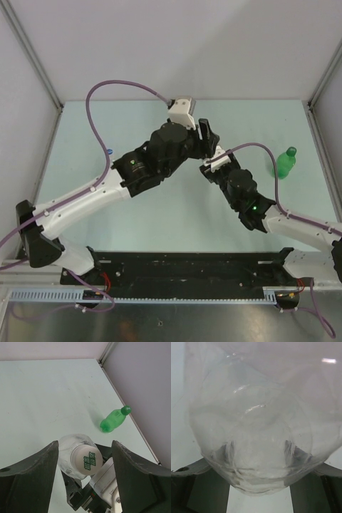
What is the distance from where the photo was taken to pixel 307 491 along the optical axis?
76mm

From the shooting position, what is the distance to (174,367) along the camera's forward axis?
42.1cm

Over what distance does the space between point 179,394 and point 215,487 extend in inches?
14.31

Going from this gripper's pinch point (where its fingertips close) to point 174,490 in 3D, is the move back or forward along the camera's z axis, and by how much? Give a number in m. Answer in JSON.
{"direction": "back", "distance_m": 0.097}

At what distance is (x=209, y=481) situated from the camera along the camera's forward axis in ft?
0.253

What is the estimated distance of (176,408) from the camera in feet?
1.157

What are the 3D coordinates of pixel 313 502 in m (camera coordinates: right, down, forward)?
(0.029, 0.038, 0.070)

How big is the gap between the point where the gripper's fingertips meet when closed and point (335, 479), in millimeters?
105

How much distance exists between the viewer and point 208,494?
0.248 ft

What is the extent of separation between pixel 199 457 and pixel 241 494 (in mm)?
122

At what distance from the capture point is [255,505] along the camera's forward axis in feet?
0.974

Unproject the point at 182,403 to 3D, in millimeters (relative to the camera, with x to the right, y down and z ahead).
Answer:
(-192, -64, 367)

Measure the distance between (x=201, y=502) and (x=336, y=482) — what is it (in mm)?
63

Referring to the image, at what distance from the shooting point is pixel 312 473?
0.069 metres

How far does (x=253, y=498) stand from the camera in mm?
304

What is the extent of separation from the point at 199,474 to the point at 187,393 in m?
0.368

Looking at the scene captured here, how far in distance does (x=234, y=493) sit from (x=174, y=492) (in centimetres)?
27.1

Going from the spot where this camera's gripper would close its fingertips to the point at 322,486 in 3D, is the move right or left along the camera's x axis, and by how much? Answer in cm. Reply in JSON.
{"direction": "right", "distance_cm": 2.4}

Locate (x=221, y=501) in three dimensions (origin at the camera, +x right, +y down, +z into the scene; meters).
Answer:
(-0.025, 0.053, 0.099)

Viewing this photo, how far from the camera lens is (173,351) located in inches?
17.92

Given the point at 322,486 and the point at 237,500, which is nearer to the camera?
the point at 322,486

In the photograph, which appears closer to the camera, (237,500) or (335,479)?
(335,479)

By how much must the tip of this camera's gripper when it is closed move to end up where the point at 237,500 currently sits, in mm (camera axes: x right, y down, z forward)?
(-43, 135, 141)

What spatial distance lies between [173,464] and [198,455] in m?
0.050
